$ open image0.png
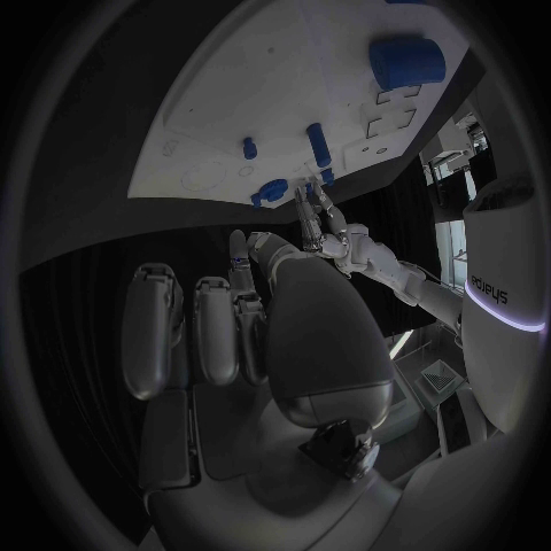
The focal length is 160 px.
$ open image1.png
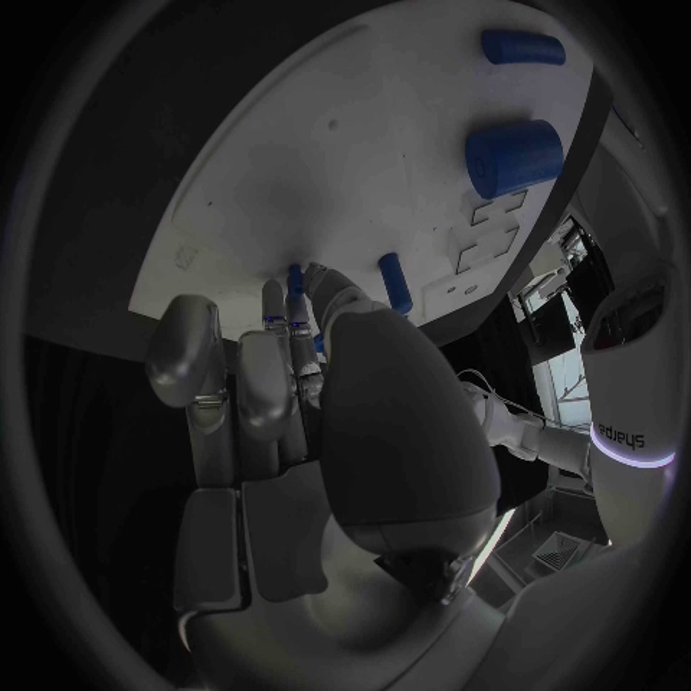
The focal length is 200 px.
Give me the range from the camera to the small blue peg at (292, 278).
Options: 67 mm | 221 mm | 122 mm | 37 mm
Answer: 122 mm
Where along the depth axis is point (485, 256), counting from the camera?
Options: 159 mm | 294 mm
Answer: 159 mm
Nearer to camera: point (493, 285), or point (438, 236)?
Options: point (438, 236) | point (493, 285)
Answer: point (438, 236)
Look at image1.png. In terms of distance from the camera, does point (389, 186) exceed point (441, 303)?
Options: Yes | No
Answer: No
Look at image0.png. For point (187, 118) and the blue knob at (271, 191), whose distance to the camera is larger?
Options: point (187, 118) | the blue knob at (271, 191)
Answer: the blue knob at (271, 191)
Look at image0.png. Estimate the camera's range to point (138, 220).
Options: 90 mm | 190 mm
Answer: 190 mm
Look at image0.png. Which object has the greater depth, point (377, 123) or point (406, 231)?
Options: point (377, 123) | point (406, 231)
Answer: point (406, 231)
